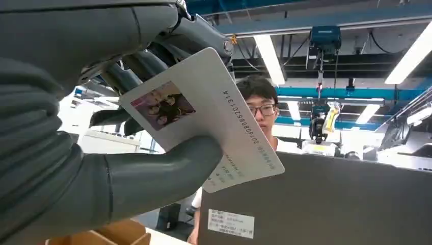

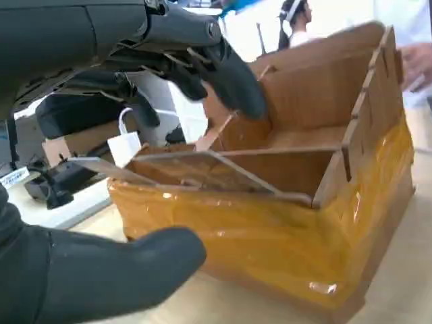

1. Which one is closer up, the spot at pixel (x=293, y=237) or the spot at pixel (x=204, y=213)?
the spot at pixel (x=293, y=237)
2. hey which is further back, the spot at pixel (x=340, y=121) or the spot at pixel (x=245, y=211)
the spot at pixel (x=340, y=121)
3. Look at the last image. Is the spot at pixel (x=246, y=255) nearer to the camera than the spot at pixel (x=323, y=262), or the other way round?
the spot at pixel (x=323, y=262)
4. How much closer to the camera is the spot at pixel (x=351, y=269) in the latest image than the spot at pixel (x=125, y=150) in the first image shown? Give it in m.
0.493 m
